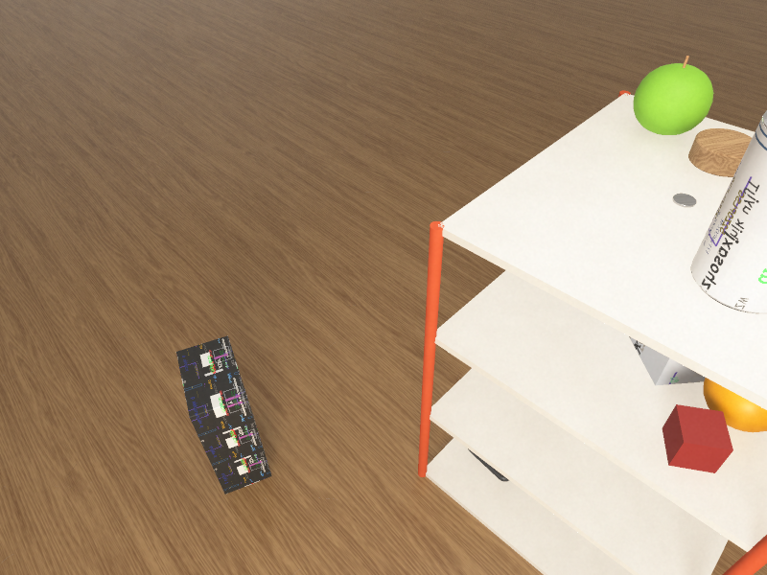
3D dist the coin at [684, 200] to the box at [222, 414] (centimeters)	49.6
closer: the box at [222, 414] or the block at [696, 439]	block
lens-to-cylinder at [718, 150] distance (centimeters)	47.9
the coin at [684, 200] range from camera (centimeters)	45.9
